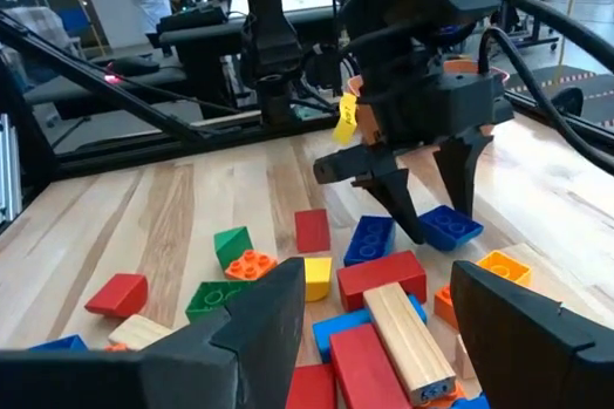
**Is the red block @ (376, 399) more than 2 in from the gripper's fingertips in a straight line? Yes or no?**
Yes

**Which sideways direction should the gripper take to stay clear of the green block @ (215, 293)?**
right

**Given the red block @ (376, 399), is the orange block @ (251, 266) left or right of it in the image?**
left

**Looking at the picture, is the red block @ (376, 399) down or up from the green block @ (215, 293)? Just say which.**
down

